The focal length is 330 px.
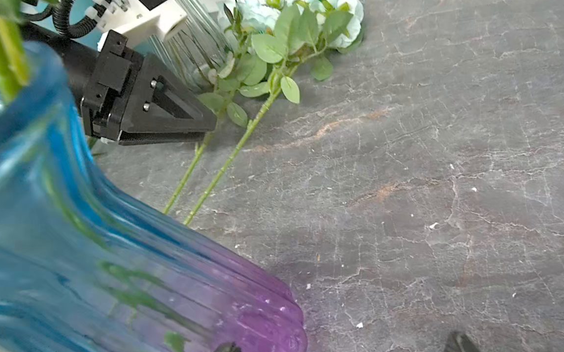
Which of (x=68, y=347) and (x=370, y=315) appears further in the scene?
(x=370, y=315)

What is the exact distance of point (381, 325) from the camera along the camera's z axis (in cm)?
23.4

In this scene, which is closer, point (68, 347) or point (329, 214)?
point (68, 347)

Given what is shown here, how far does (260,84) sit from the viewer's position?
0.45 meters

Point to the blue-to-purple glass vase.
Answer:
(40, 246)

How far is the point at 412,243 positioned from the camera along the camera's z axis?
0.849 feet

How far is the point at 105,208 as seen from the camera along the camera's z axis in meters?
0.14

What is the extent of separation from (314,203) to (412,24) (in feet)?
0.96

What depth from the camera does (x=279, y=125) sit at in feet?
1.38

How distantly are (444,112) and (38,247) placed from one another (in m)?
0.33

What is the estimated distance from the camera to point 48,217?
4.45 inches

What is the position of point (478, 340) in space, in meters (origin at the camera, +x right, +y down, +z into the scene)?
(0.132, 0.103, 0.201)

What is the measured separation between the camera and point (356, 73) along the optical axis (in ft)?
1.39

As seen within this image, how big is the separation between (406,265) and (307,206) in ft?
0.37

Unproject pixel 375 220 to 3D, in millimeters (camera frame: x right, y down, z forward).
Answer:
(85, 37, 286)

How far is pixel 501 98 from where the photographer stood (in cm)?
30.5

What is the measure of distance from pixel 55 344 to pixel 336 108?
1.083 ft

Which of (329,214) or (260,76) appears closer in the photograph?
(329,214)
